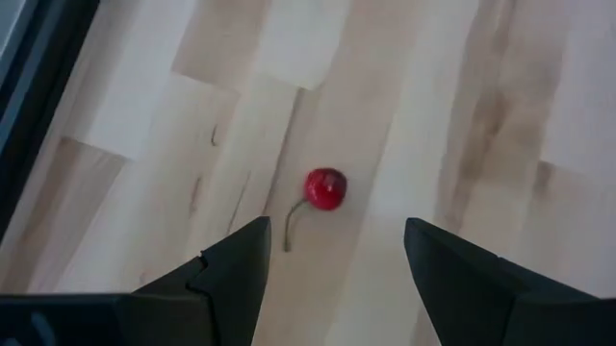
> How far is the single red cherry located at (326, 189) to the surface at (71, 249)?
about 5.6 in
> How far is the surface at (389, 176) to the surface at (433, 78)?
about 2.6 in
> How far is the surface at (158, 208) to the surface at (502, 285)?
about 6.5 in
> How far is the surface at (346, 231) to the surface at (265, 131)?
about 2.9 in
> the surface at (502, 285) or the surface at (158, 208) nearer to camera
the surface at (502, 285)
> How far is the single red cherry located at (326, 189) from me, looking through this camera?
about 6.3 in
> What's the z-distance of the surface at (346, 231) from the camera?
about 6.8 in
